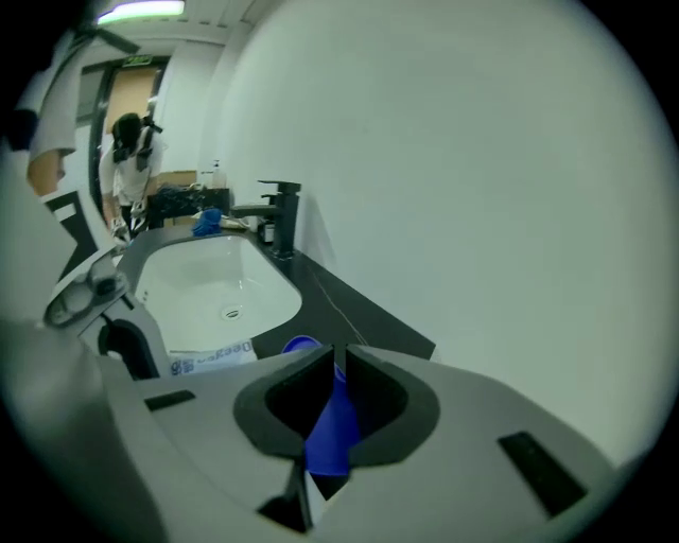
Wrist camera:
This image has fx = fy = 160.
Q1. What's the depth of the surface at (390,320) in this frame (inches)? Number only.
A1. 10.3

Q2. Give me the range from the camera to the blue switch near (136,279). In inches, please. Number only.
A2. No blue switch visible

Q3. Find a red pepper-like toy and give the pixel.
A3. Red pepper-like toy not found

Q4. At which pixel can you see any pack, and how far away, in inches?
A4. (212,358), 4.5 inches

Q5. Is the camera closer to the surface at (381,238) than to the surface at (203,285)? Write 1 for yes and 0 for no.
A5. 1

